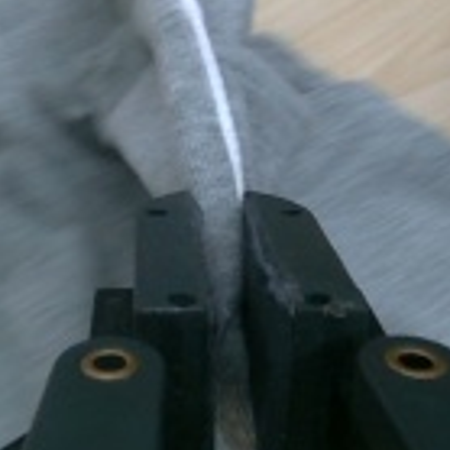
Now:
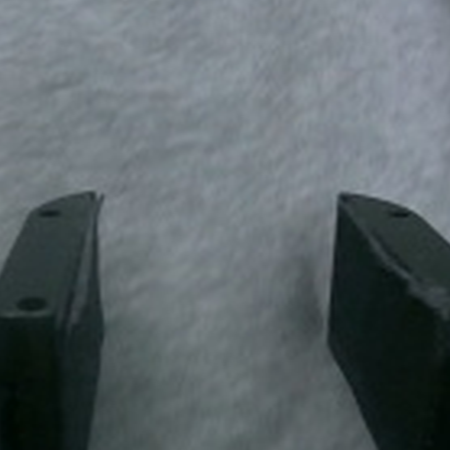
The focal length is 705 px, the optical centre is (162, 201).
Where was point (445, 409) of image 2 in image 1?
on the gripper
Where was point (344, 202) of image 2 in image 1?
on the gripper
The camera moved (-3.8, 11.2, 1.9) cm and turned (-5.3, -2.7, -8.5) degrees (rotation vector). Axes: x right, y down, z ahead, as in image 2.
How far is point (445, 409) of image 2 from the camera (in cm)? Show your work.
Same point in image 1: it moves with the camera, so can't triangulate
Estimated depth ≈ 7.2 cm
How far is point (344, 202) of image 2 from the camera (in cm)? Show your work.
Same point in image 1: it moves with the camera, so can't triangulate
Estimated depth ≈ 9.6 cm
